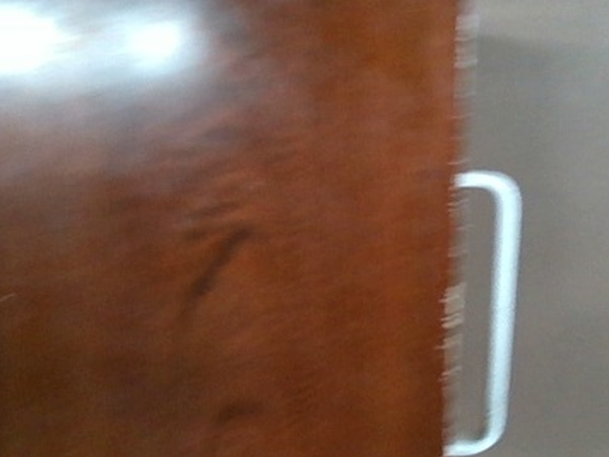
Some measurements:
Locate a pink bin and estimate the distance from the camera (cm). I don't see any pink bin in this image.
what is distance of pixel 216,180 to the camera ~31.3 cm
